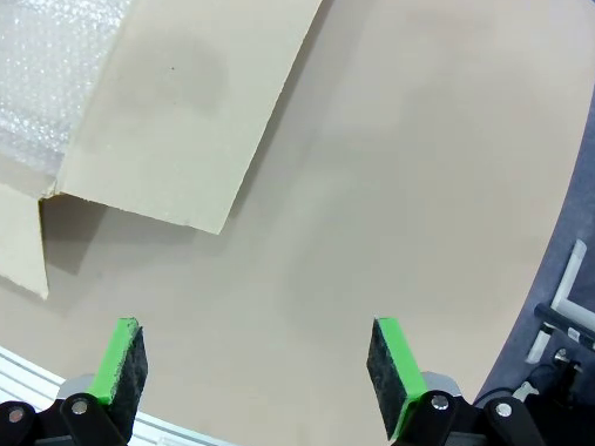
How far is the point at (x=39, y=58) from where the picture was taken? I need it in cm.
31.1 centimetres
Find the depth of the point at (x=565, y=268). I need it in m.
1.287 metres
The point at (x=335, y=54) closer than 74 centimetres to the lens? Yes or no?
Yes
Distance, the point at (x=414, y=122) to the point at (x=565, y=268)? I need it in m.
1.277 metres
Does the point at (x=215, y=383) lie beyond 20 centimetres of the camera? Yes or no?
Yes
